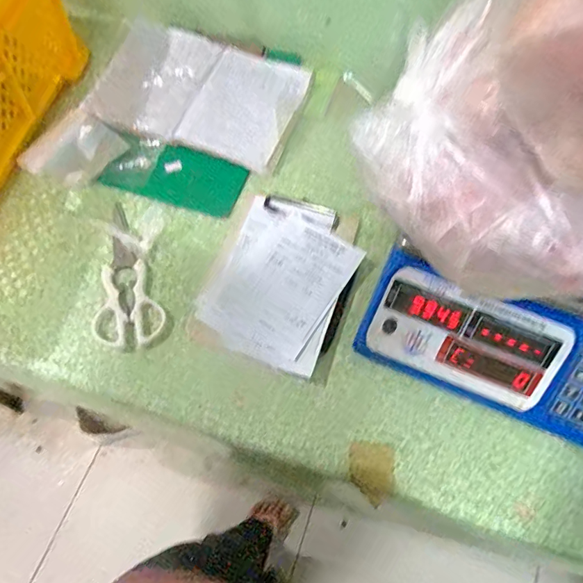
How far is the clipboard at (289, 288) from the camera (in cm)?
53.9
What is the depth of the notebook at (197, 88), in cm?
65.3
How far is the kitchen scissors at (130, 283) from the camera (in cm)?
53.6
